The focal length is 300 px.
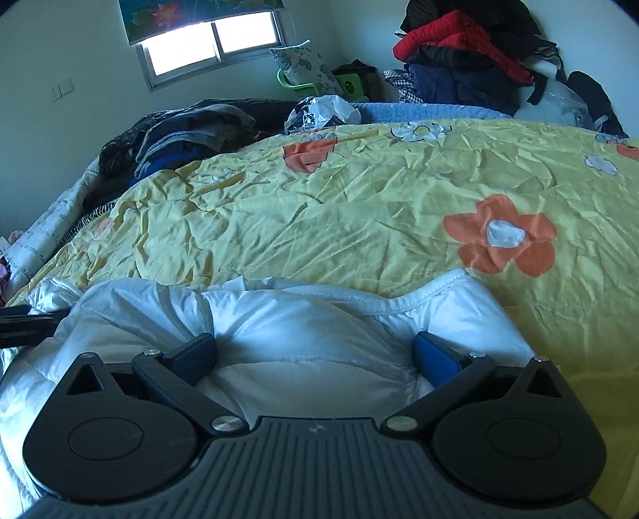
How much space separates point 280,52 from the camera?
1.605 metres

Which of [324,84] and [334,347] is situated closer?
[334,347]

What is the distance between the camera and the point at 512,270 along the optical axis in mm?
165

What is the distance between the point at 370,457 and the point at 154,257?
31.4 centimetres

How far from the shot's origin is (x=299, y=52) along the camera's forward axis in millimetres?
1645

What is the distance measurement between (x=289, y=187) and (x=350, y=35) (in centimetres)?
252.4

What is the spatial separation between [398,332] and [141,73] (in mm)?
2142

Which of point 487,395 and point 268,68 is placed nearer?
point 487,395

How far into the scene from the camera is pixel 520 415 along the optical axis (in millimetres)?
52

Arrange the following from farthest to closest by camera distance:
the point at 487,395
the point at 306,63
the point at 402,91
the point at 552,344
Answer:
the point at 306,63 → the point at 402,91 → the point at 552,344 → the point at 487,395

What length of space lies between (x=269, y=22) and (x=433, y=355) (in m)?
2.563

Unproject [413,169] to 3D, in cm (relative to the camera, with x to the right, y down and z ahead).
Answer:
(10.9, -11.2, 31.2)

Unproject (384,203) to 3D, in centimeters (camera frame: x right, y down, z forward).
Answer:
(6.3, -6.1, 26.9)

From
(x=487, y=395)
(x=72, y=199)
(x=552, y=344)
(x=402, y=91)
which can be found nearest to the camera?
(x=487, y=395)

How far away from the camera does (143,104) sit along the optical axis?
1.477 meters

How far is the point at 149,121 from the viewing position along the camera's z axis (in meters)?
0.750

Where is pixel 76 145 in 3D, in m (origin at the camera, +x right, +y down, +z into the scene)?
(-1.503, -0.771, 1.290)

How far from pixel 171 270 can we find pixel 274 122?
65.4 centimetres

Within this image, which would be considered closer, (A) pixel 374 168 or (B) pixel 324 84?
(A) pixel 374 168

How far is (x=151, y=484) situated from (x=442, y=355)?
97 mm

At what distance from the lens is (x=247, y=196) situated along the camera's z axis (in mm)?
357

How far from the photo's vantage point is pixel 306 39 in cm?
193.0

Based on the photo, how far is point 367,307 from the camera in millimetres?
138
